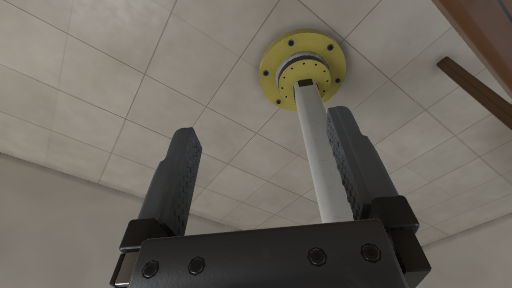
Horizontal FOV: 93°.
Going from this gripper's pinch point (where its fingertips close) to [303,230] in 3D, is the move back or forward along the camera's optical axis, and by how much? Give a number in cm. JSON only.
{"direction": "back", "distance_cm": 6.3}

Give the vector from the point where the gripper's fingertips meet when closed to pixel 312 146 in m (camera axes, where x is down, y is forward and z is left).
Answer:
(0.015, 0.582, -0.161)

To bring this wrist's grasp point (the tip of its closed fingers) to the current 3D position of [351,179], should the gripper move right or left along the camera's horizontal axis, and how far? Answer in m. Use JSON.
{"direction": "right", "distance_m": 0.033}

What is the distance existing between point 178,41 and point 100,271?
1.28m

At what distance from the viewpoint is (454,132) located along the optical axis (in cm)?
132.3

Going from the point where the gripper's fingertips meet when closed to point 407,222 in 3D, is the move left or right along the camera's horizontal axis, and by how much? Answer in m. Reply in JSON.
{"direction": "right", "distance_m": 0.042}

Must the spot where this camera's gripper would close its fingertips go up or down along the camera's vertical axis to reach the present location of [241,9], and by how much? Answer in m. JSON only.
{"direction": "up", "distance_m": 0.484}

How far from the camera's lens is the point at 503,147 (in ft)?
4.61

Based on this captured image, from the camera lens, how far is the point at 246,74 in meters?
1.08

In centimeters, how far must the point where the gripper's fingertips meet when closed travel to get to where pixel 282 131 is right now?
118.7

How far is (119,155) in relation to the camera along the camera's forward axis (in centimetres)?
142.4

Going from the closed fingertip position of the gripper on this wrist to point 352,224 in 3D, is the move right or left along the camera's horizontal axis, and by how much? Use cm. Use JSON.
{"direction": "right", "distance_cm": 2.4}

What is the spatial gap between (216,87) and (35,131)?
39.90 inches

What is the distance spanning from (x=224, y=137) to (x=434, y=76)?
102.9cm

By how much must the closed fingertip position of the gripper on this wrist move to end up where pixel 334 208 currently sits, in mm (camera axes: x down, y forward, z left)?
(154, 427, -176)

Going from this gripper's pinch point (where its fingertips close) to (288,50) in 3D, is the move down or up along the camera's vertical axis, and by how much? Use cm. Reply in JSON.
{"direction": "up", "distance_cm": 35.7}

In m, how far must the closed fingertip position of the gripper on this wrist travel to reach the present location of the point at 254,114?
1.11

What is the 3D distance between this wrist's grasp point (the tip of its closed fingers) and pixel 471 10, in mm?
248

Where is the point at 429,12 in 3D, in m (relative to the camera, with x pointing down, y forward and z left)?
(-0.487, 0.910, -0.643)

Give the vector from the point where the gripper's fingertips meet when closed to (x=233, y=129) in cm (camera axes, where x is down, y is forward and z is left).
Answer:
(-6.9, 116.5, 12.1)
